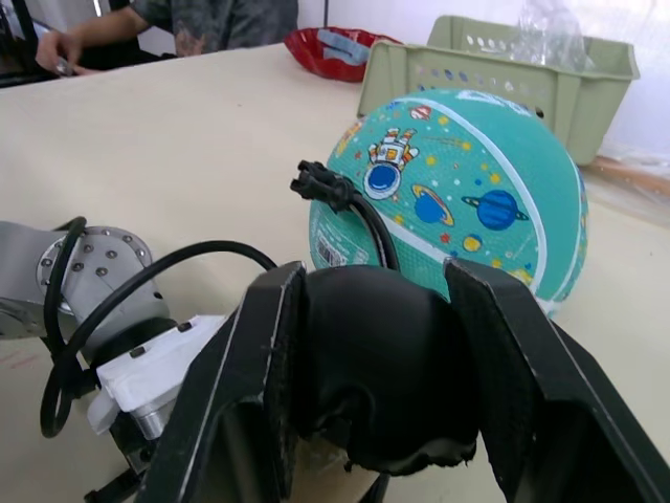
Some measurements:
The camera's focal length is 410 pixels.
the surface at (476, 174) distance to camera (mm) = 203
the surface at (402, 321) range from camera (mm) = 78
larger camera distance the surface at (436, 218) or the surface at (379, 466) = surface at (436, 218)
